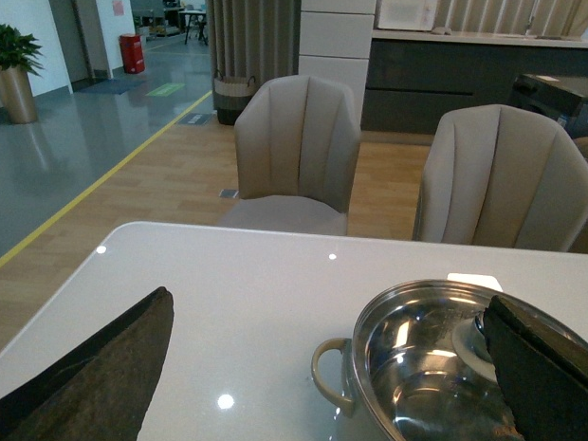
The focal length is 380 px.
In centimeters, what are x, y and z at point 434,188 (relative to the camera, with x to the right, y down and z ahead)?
(41.2, -9.4, 110.9)

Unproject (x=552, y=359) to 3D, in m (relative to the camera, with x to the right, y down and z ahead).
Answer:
(0.053, 0.028, 0.076)

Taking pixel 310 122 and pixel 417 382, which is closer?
pixel 417 382

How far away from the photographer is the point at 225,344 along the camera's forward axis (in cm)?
53.5

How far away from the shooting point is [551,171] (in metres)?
1.071

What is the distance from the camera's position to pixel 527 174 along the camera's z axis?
3.652 ft

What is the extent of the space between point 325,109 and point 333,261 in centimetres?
82.9

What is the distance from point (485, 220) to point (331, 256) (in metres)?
0.727

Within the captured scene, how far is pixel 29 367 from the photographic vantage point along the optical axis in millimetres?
493

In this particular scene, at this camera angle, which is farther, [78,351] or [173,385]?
[173,385]

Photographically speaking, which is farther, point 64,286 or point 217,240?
point 217,240

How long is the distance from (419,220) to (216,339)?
2.657 feet

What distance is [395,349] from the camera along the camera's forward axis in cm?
41.2

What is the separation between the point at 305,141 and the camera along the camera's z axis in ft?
4.883

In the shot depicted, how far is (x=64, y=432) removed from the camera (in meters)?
0.060

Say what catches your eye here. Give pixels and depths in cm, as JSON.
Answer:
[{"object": "pot", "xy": [369, 323], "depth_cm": 39.1}]

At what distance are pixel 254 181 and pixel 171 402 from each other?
1.157 meters

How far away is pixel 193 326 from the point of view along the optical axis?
22.24 inches
